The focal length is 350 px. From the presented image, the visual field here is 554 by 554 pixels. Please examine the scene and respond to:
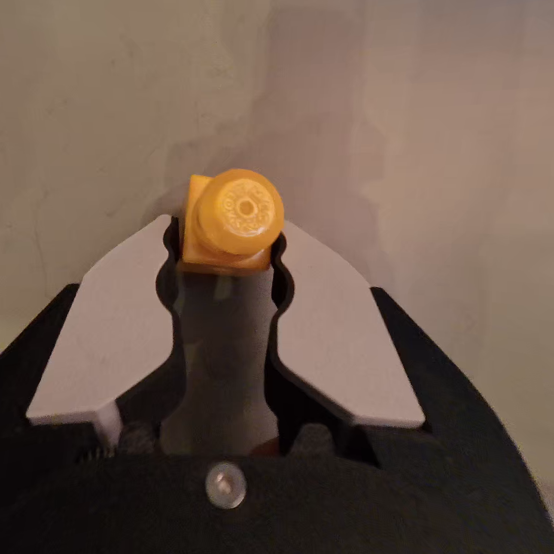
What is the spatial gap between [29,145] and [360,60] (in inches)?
6.71

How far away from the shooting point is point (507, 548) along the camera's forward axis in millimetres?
57

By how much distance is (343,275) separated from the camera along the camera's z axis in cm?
10.2

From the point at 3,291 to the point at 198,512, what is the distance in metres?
0.14

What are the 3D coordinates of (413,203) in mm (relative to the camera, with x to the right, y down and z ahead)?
(64, -37, 177)

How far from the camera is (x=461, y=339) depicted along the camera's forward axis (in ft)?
0.58

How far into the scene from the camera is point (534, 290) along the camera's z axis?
0.608ft

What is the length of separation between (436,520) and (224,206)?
79 mm

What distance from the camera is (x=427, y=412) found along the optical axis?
0.07m

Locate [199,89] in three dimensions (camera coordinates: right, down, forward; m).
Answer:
(-0.039, -0.094, 0.160)

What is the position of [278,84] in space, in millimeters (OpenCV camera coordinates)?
(0, -98, 168)

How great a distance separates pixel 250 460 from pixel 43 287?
13.0 cm

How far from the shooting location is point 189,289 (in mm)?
152

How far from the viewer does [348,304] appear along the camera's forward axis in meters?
0.09

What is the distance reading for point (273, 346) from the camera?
0.08 meters

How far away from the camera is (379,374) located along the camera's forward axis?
0.08 metres
